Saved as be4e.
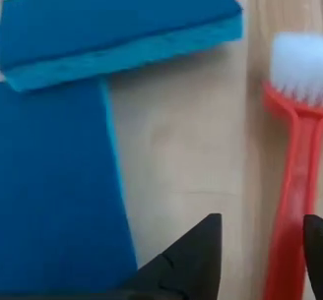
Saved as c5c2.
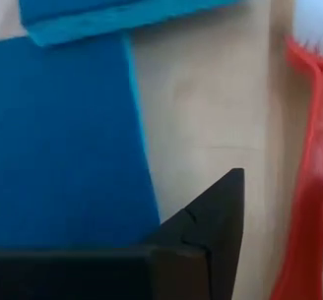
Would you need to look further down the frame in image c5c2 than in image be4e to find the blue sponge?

No.

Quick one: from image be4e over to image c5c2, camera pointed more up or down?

Down.

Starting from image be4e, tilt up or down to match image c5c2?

Down.

